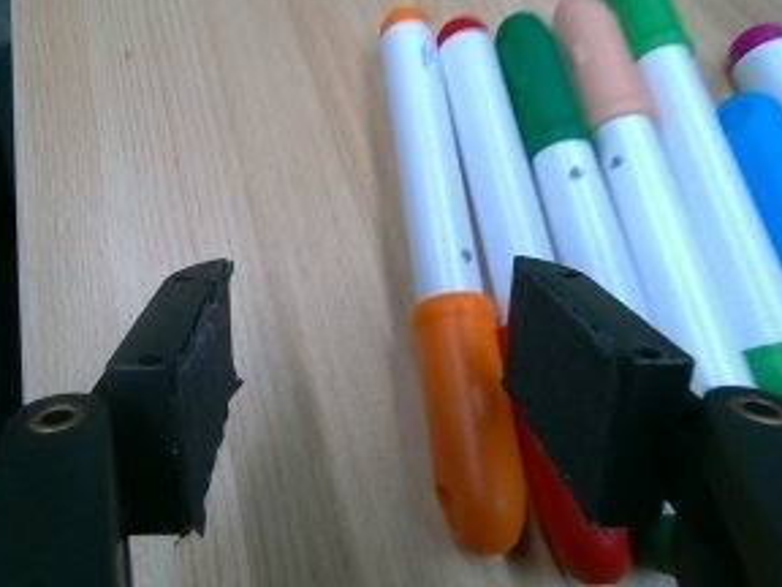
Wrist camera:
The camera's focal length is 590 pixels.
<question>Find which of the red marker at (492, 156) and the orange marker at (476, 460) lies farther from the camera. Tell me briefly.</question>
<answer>The red marker sits farther back.</answer>
